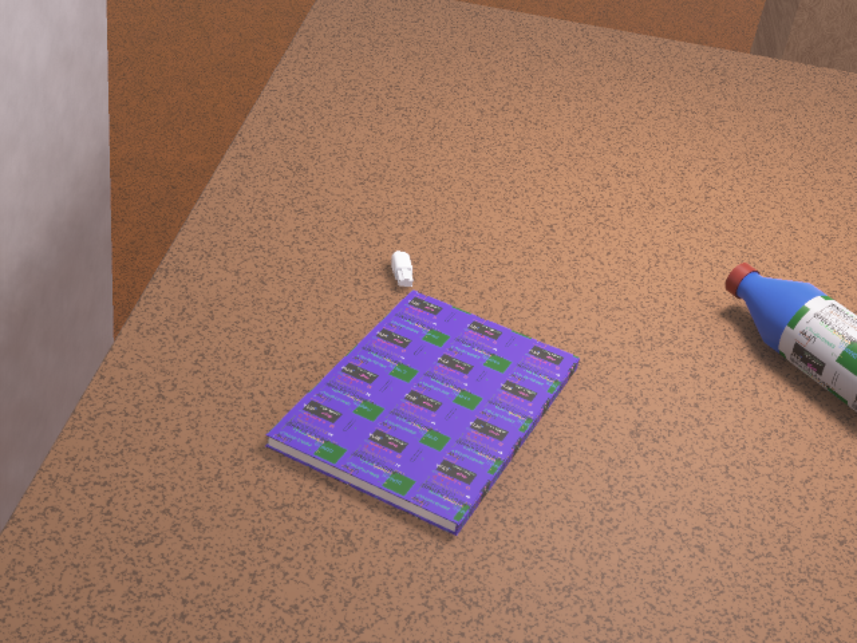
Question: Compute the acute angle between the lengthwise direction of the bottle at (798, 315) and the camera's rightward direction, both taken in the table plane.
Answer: Approximately 55 deg

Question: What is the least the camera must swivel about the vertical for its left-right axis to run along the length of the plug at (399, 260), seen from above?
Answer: Approximately 81 deg

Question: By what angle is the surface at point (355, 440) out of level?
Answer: Approximately 0 deg

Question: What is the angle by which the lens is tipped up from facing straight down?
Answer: Approximately 54 deg

